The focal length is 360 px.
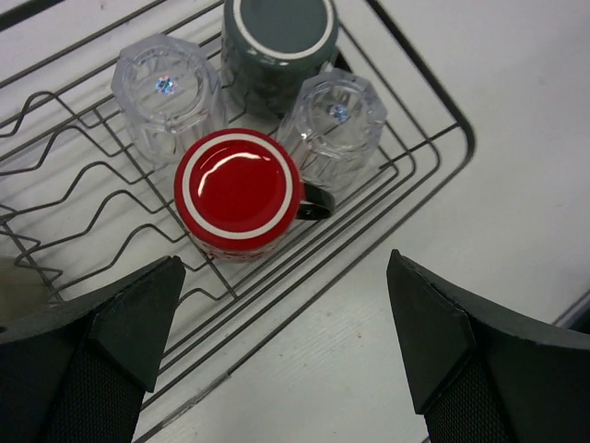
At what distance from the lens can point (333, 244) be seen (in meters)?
0.348

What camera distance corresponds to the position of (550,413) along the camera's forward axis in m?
0.057

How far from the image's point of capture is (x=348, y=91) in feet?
0.812

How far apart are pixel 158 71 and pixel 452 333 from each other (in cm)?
22.7

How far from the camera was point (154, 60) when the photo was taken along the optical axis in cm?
22.7

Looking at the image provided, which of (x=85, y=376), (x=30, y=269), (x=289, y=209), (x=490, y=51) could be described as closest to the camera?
(x=85, y=376)

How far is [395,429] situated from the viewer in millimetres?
331

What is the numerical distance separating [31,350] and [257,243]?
16.2cm

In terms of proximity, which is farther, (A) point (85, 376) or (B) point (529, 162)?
(B) point (529, 162)

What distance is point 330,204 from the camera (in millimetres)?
281

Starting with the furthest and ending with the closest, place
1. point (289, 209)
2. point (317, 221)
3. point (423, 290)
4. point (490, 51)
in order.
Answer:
point (490, 51) > point (317, 221) > point (289, 209) > point (423, 290)

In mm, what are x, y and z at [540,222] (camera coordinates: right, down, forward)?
(264, -2, 391)

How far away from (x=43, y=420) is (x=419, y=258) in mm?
336

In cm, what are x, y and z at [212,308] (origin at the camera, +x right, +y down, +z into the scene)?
(-7.9, 7.5, 32.1)

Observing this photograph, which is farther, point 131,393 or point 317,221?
point 317,221

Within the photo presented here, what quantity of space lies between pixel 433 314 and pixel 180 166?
18.5cm

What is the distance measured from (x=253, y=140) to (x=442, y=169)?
232 mm

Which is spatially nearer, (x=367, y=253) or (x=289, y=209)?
(x=289, y=209)

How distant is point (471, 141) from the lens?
0.391 metres

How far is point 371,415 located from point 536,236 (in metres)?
0.257

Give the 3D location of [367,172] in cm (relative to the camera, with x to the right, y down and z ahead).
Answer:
(6.7, -5.3, 36.3)

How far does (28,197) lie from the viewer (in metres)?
0.309

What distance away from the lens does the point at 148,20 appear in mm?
350
